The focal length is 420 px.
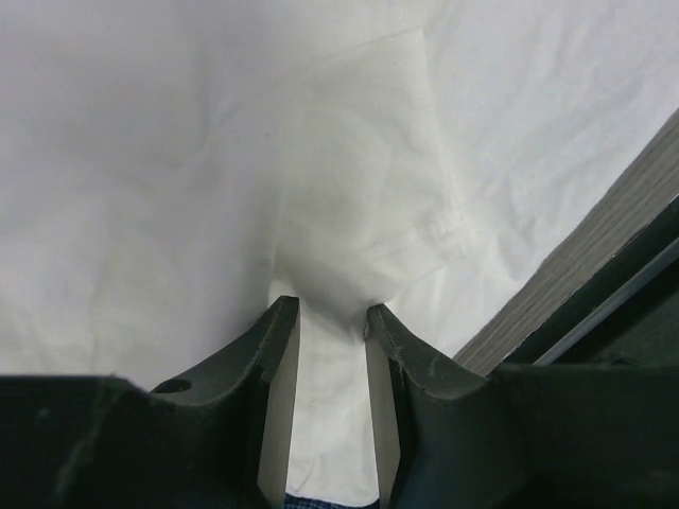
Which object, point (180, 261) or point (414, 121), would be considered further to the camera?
point (180, 261)

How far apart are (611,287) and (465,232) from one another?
0.100 meters

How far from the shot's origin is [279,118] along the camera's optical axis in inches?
4.95

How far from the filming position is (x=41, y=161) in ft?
0.431

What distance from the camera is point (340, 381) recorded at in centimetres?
19.8

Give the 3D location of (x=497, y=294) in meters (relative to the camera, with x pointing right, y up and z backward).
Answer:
(0.064, -0.015, -0.171)

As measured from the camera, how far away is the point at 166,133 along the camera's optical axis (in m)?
0.127

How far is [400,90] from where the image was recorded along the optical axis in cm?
12.3

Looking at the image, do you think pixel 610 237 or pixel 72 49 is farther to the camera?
pixel 610 237

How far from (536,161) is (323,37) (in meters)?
0.078

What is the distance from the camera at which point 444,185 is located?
0.142 m

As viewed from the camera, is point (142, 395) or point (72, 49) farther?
point (72, 49)

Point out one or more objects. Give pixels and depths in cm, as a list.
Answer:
- white cloth (212, 159): 13.2 cm

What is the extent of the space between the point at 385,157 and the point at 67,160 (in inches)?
4.01

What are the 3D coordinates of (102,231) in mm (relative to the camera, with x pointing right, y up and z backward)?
(-84, 9, -145)

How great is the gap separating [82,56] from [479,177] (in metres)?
0.126

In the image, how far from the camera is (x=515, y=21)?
113 millimetres

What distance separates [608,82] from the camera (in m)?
0.121
